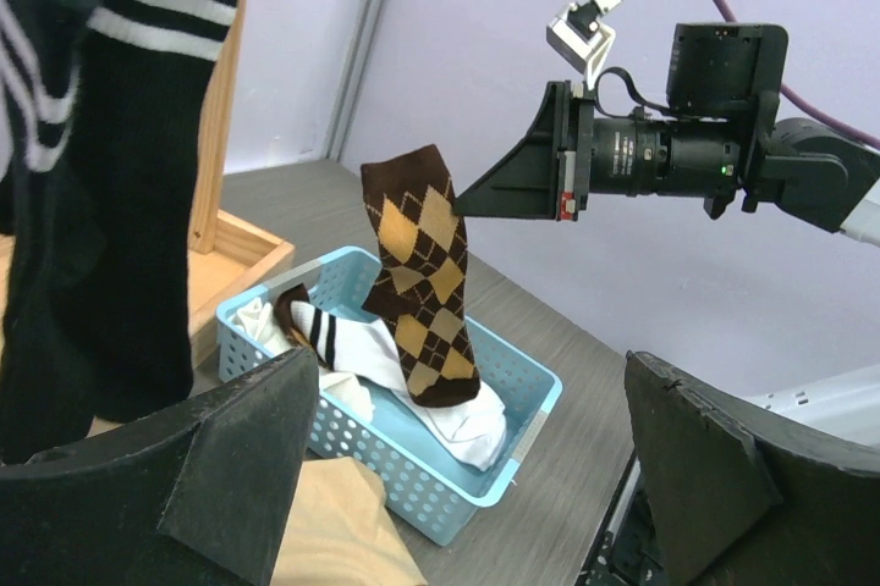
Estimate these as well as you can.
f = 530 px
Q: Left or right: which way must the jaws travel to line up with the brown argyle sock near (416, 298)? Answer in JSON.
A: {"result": "left"}
